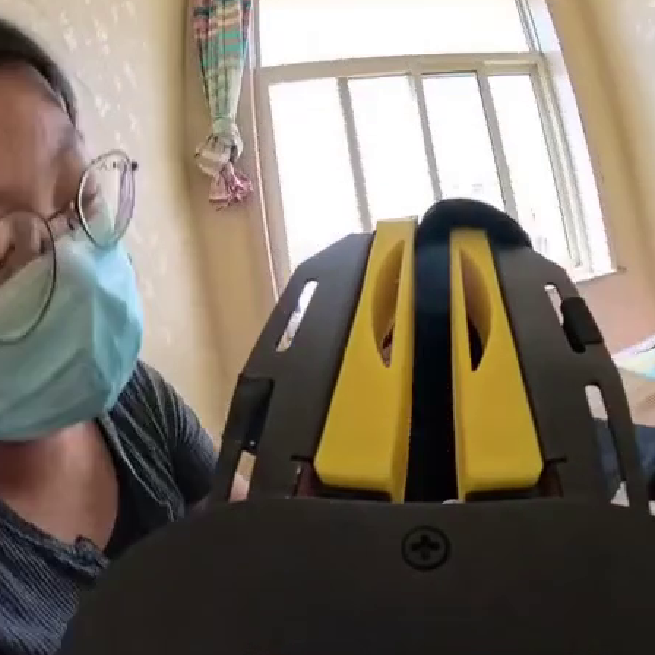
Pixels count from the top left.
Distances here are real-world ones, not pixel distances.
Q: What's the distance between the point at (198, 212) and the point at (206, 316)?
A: 0.63 m
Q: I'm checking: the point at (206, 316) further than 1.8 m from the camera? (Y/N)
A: Y
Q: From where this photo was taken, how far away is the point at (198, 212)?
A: 2.46 m
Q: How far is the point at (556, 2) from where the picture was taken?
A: 2.00 m
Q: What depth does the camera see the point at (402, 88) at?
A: 2.44 m
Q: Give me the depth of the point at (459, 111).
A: 2.47 m
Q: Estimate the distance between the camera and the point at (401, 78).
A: 2.43 m
